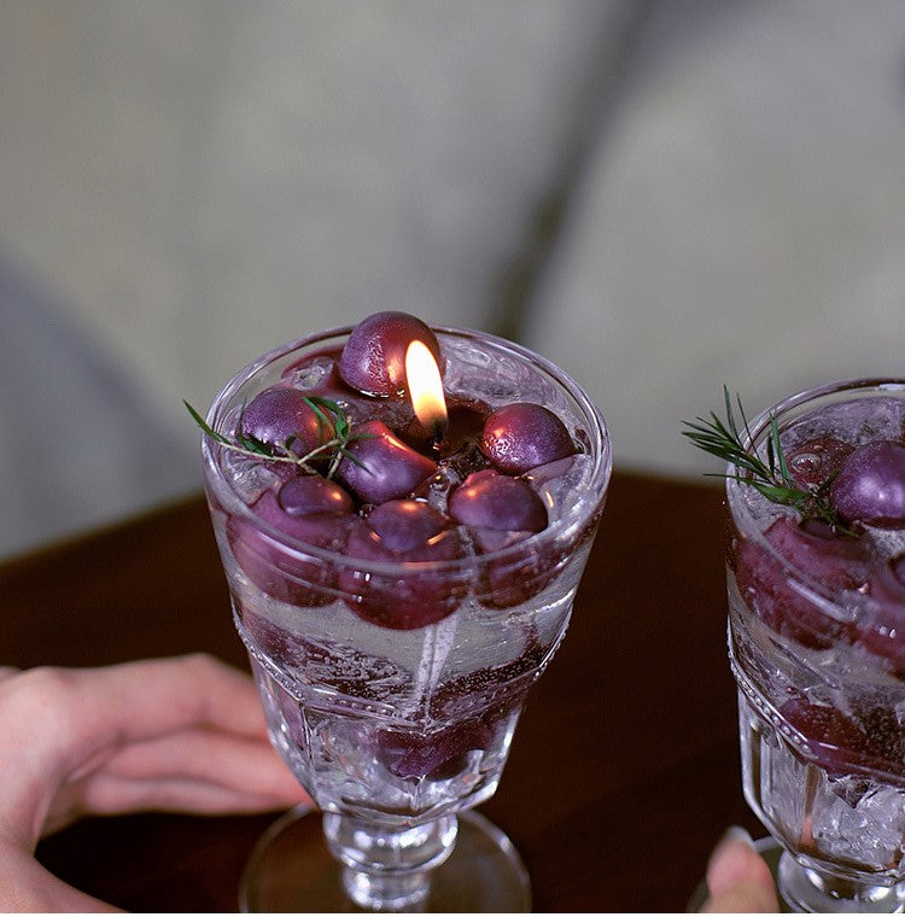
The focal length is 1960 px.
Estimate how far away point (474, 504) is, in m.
0.398
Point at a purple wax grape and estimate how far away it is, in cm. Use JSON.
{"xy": [790, 595], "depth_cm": 39.6}
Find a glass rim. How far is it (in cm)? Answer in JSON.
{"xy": [408, 567], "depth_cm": 38.8}
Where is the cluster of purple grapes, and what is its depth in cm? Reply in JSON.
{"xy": [396, 491], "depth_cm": 40.2}
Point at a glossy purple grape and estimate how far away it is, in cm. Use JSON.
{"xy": [501, 531], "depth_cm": 39.8}
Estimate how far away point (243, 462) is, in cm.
41.6
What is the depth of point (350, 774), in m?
0.449
